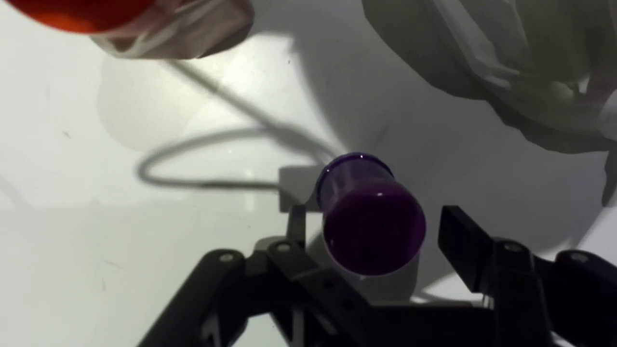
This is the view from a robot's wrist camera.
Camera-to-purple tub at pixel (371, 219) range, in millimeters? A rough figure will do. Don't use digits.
one hundred forty-seven millimetres
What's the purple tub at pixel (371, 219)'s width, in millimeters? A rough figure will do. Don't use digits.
forty-one millimetres
